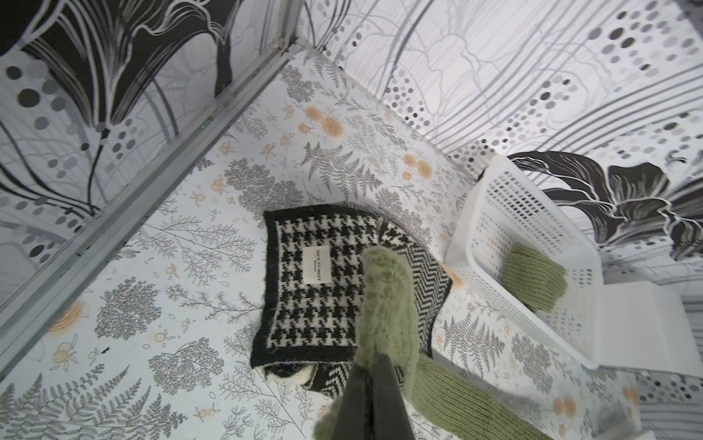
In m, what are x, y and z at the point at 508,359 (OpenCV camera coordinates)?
(0.314, 0.260, 0.522)

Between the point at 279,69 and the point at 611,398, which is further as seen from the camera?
the point at 611,398

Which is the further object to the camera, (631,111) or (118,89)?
(631,111)

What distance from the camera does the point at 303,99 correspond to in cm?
51.3

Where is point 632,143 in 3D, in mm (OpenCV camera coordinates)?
(513, -131, 457)

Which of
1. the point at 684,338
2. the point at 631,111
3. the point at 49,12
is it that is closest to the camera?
the point at 49,12

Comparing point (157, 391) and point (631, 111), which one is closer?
point (157, 391)

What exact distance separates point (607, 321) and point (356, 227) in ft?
2.18

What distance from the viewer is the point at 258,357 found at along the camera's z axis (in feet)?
1.10

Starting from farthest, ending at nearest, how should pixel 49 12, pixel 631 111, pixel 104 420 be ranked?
pixel 631 111
pixel 104 420
pixel 49 12

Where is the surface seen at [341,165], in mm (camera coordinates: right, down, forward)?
(-17, -94, 503)

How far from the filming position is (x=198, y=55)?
0.38 m

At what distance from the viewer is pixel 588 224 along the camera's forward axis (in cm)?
63.0

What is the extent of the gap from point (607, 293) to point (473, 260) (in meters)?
0.47

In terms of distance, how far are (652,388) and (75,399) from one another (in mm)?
1203

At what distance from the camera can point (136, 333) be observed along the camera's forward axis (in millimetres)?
326

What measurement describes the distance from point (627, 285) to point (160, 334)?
89.0cm

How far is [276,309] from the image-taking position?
0.37m

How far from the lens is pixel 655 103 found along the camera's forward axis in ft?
1.31

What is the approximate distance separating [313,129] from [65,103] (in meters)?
0.31

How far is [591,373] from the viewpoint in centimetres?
60.5

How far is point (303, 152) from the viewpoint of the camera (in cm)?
47.8

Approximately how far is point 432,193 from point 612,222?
44.3 centimetres
